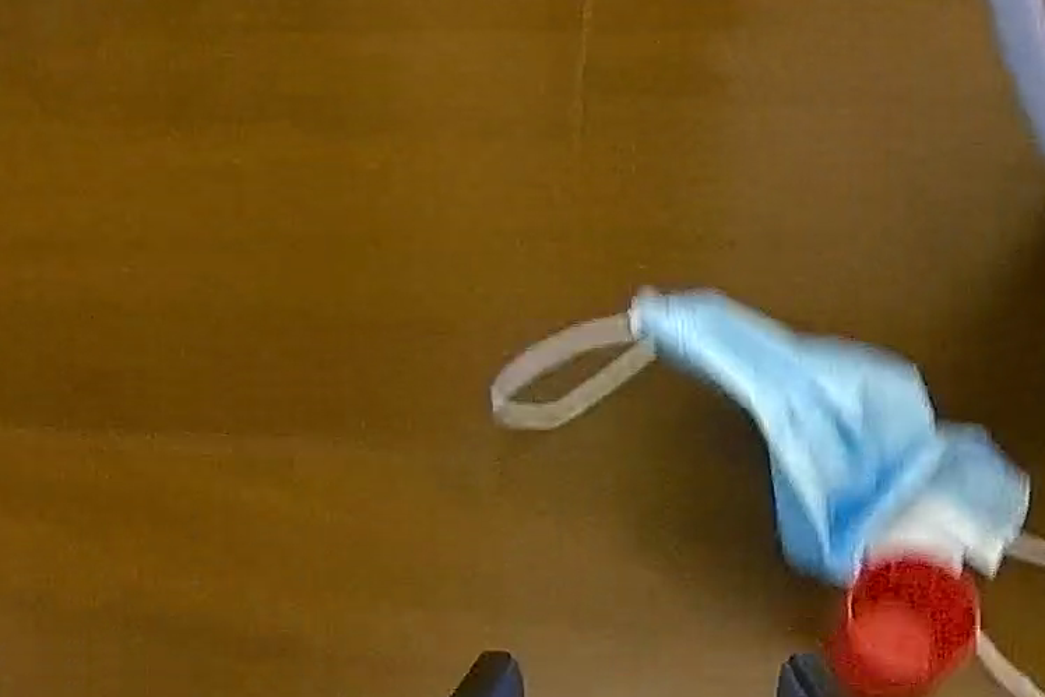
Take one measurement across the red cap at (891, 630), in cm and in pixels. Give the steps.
Physical span ≈ 3.3 cm
Edge pixels: (844, 610), (965, 661)
Span in the image = √((965 - 844)² + (661 - 610)²) = 131 px
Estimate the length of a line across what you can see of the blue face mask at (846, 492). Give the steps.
Physical span ≈ 5.8 cm
Edge pixels: (803, 571), (914, 369)
Span in the image = √((914 - 803)² + (571 - 369)²) = 230 px
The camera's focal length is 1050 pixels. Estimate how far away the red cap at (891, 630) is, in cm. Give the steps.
Depth = focal length × physical span / span in the image = 1050 × 3.3 / 131 = 26.5 cm
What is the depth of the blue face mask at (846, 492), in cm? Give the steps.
Depth = focal length × physical span / span in the image = 1050 × 5.8 / 230 = 26.5 cm
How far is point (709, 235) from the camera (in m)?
0.346
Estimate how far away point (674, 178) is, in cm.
36.0
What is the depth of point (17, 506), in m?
0.271
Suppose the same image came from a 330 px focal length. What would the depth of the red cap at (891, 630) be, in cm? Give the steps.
Depth = focal length × physical span / span in the image = 330 × 3.3 / 131 = 8.3 cm
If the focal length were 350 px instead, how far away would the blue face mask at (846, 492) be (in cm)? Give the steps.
Depth = focal length × physical span / span in the image = 350 × 5.8 / 230 = 8.8 cm
